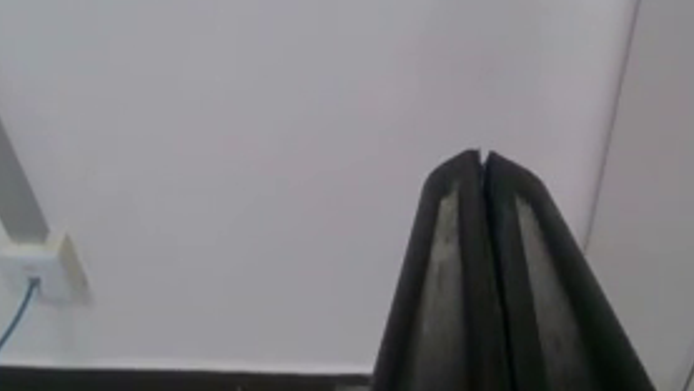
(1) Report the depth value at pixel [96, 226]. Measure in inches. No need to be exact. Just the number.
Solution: 37
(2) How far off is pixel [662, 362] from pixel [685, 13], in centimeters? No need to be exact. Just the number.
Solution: 25
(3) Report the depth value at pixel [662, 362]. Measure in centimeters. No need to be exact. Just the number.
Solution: 59
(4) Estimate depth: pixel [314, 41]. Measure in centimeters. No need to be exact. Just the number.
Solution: 75
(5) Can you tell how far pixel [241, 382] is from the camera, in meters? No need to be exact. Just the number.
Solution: 1.14
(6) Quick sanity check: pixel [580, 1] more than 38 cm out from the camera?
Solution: Yes.
